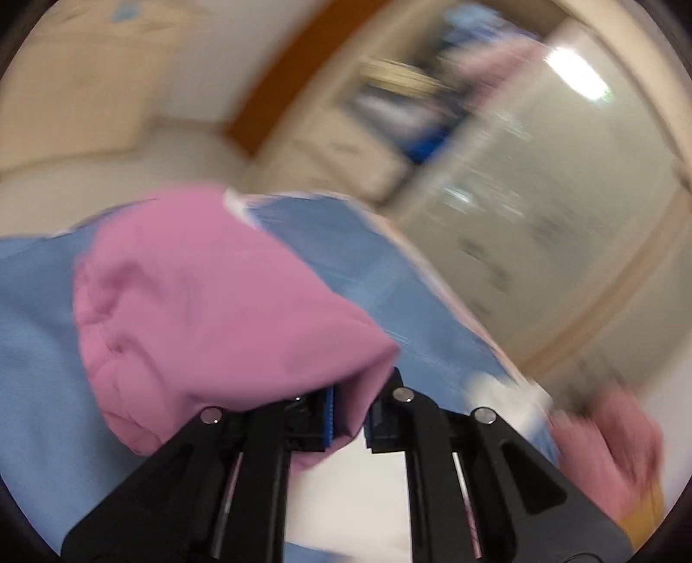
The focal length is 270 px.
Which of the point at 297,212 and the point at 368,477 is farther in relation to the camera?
the point at 297,212

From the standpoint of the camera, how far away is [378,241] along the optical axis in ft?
2.345

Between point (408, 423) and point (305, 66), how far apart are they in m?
1.955

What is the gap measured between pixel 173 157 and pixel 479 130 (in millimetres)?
1574

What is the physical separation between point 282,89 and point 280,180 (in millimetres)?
883

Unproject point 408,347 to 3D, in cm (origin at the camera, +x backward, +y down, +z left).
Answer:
(-44.5, 12.2, -10.7)

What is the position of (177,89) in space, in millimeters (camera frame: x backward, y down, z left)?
(-1124, -1183, 1068)

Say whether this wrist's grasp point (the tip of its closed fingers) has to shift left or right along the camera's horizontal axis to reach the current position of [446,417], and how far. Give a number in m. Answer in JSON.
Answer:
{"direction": "right", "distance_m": 0.028}

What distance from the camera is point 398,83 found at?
844 mm

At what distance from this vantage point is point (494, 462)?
4.4cm

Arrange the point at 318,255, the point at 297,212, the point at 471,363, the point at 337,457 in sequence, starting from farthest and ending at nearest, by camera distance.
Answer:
the point at 471,363 → the point at 297,212 → the point at 318,255 → the point at 337,457

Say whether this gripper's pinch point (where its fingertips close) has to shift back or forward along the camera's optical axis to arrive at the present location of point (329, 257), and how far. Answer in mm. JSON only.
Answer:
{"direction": "forward", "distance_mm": 354}

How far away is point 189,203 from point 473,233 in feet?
3.157

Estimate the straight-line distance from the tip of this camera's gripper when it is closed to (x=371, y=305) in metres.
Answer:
0.336

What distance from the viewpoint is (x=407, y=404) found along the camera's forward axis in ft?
0.226

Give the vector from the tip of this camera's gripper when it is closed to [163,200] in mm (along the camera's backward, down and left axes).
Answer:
(-14, -86, 123)

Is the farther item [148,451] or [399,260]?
[399,260]

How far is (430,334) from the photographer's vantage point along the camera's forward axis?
1.793 ft

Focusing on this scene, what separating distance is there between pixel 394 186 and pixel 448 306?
0.520 metres

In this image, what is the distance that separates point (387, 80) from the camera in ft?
2.808

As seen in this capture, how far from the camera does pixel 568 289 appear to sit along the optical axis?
81.2cm

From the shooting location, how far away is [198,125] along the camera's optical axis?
154.8cm

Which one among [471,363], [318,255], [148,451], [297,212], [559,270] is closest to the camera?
[148,451]

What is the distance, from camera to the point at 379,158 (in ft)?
3.255

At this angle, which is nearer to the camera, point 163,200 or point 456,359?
point 163,200

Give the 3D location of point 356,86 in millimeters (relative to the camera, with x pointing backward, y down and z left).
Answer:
(-951, -827, -43)

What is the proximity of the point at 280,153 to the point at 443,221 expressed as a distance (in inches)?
31.31
